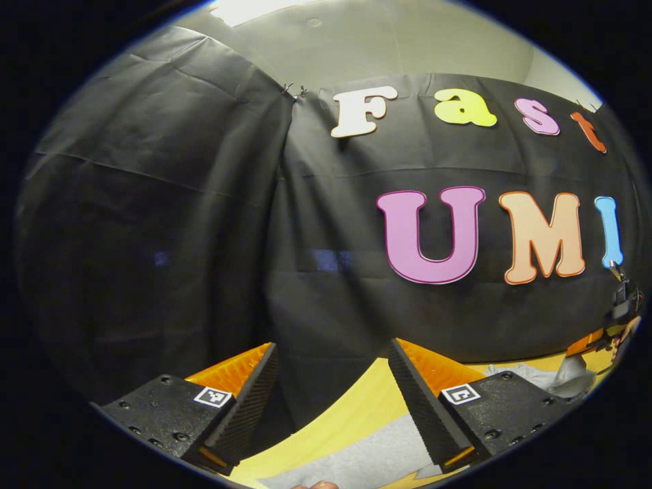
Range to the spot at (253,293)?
About 63.3 cm.
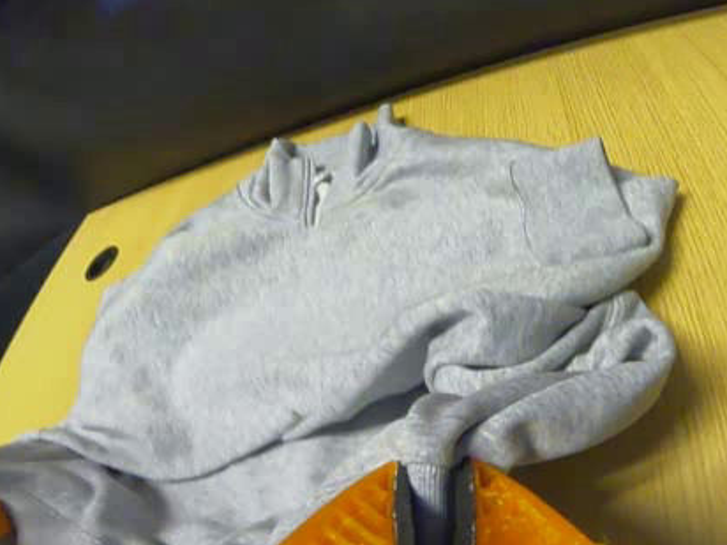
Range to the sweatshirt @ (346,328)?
About 31.7 cm.
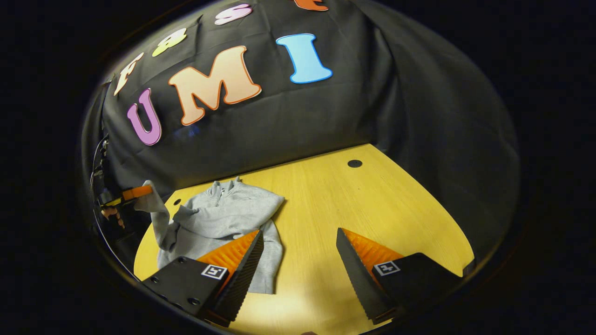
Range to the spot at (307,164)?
About 59.8 cm.
